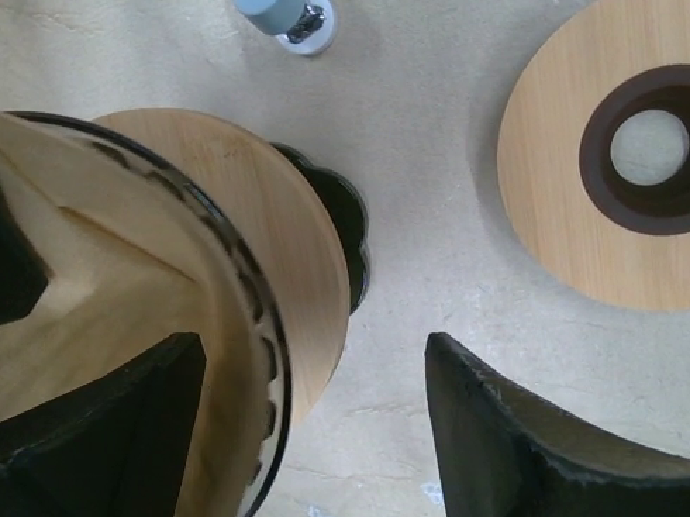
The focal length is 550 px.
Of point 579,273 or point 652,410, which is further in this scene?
point 652,410

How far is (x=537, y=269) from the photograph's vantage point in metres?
0.244

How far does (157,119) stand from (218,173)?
0.025 metres

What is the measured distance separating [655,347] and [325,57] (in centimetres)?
19.4

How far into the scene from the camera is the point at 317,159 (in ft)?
0.829

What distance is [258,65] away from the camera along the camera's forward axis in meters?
0.247

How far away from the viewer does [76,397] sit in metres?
0.095

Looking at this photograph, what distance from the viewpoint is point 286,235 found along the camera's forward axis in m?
0.164

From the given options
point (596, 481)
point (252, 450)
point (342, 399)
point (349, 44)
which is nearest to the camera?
point (596, 481)

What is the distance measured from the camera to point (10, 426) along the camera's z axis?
0.271 ft

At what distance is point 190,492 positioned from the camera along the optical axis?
0.431 feet

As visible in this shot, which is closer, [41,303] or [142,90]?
[41,303]

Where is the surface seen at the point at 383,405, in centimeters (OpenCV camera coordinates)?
(2.0, 7.4, 27.9)

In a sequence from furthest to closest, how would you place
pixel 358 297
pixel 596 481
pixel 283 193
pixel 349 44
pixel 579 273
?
1. pixel 358 297
2. pixel 349 44
3. pixel 579 273
4. pixel 283 193
5. pixel 596 481

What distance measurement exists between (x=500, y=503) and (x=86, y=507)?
6.2 centimetres

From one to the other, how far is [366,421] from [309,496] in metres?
0.061

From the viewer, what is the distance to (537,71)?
7.85 inches

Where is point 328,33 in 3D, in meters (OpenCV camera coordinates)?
(-0.007, -0.095, 0.230)

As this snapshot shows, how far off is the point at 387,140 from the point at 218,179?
102 mm

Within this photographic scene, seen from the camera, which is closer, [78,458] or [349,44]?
[78,458]

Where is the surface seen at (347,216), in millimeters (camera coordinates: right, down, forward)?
(1, -19, 247)

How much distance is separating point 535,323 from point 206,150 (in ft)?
0.550

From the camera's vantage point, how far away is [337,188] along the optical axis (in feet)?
0.808
